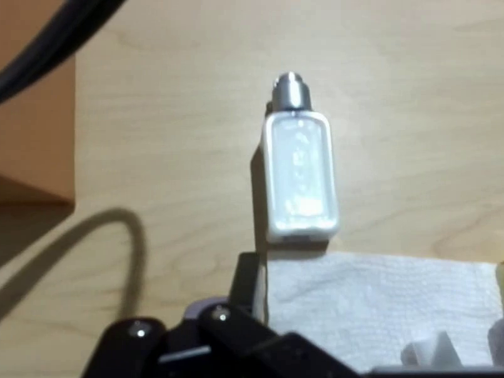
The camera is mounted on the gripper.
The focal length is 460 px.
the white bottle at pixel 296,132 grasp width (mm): 30
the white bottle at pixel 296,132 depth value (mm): 201
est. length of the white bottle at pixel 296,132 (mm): 78
